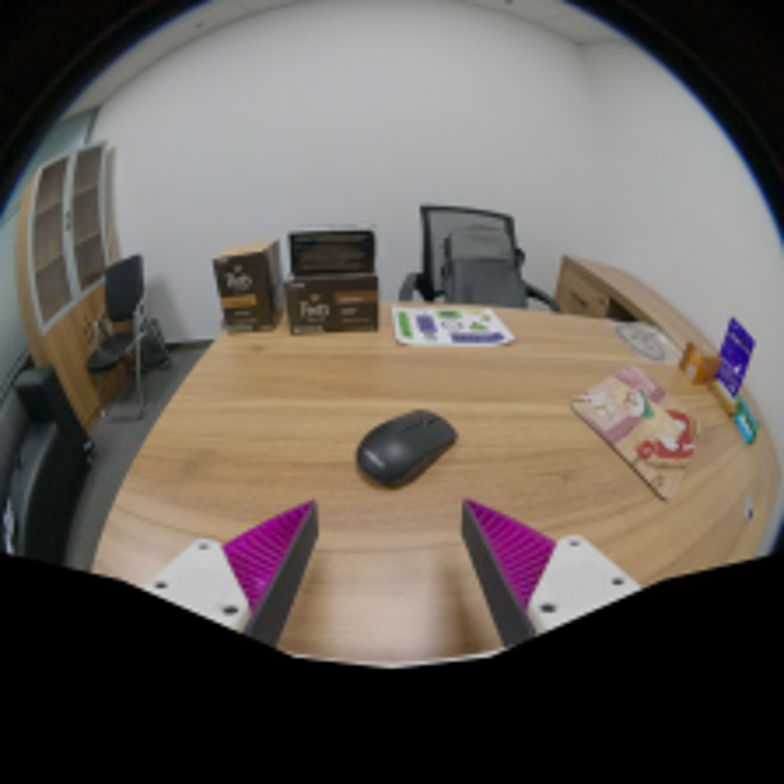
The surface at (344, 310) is 3.8 cm above the table.
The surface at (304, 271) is 10.4 cm above the table.
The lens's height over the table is 24.2 cm.
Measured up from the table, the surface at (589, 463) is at 0.0 cm.
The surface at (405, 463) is 2.3 cm above the table.
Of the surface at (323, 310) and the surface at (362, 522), the surface at (323, 310) is higher.
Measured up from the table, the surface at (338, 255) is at 12.6 cm.
